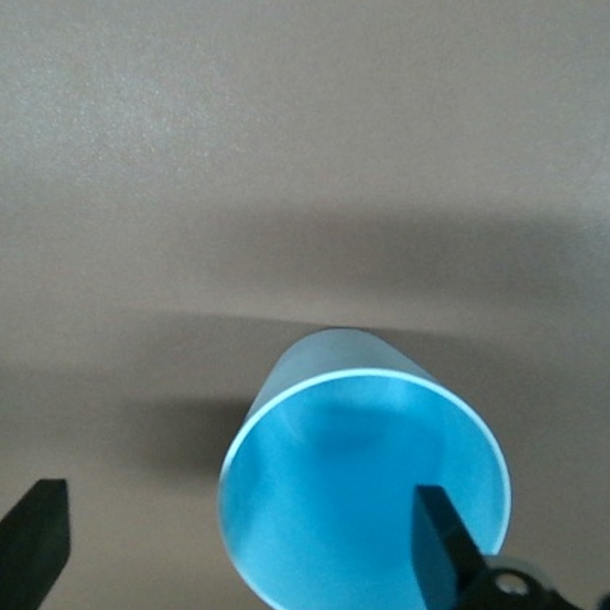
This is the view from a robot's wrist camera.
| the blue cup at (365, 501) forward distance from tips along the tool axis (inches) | 2 |
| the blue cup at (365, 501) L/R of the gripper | right |
